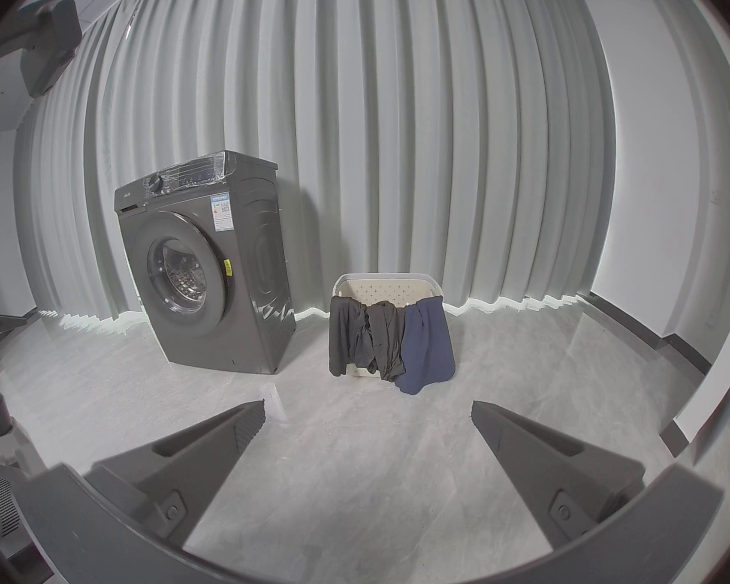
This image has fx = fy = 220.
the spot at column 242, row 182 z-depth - 61.8 centimeters.
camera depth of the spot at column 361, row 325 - 70.0 centimeters.
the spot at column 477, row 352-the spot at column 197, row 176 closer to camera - The spot at column 197, row 176.
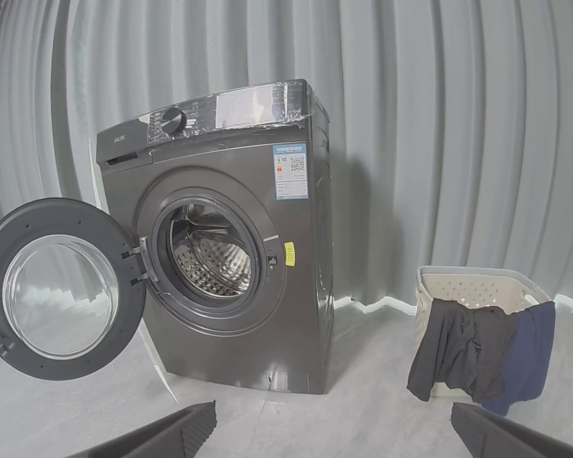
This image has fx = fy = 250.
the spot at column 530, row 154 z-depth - 80.7 centimeters.
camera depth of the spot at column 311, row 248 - 55.1 centimeters.
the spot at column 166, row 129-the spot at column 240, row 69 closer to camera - The spot at column 166, row 129.
